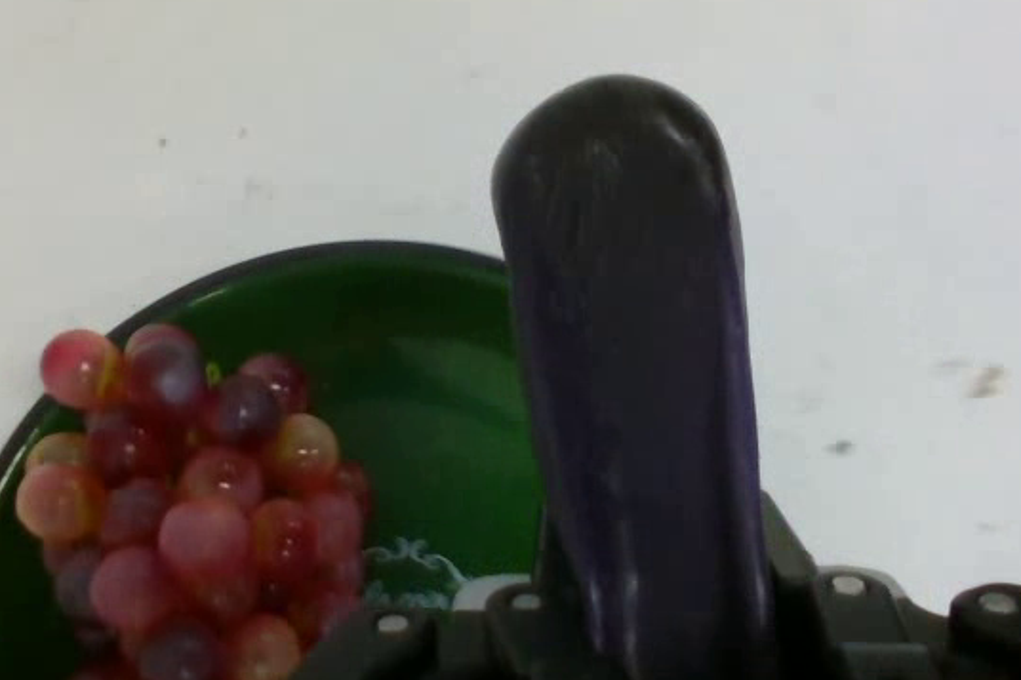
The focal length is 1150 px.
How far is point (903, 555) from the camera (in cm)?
33.4
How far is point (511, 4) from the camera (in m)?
0.37
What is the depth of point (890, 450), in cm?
34.0
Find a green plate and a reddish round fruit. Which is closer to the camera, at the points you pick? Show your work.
Green plate: at (400, 334), depth ~ 33.6 cm
Reddish round fruit: at (58, 505), depth ~ 29.4 cm
Depths: 29.4 < 33.6
Answer: reddish round fruit
